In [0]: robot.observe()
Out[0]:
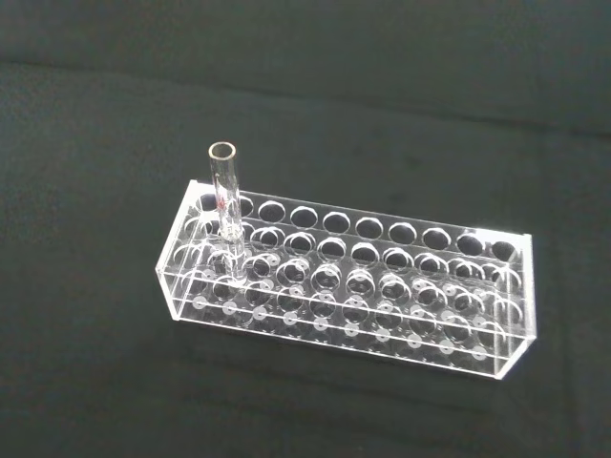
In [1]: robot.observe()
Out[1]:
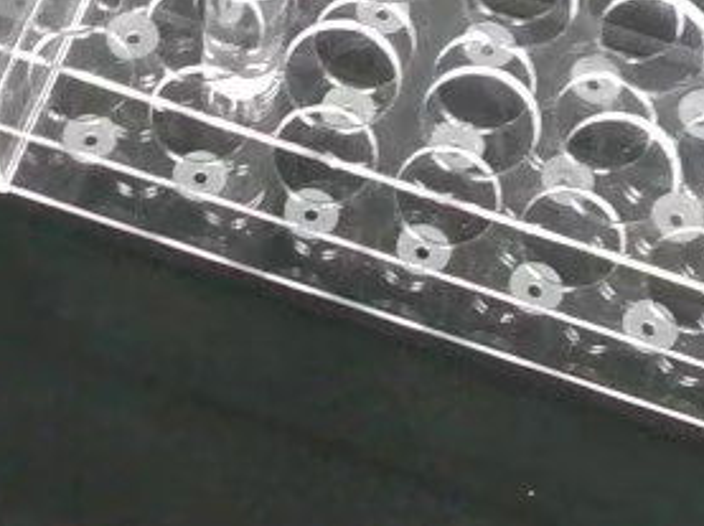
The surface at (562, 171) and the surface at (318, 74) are 48 mm apart.
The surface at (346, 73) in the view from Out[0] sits 619 mm from the camera.
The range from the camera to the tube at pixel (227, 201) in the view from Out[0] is 376 mm.
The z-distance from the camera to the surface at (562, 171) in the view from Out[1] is 282 mm.
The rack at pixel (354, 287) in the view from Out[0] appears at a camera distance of 418 mm.
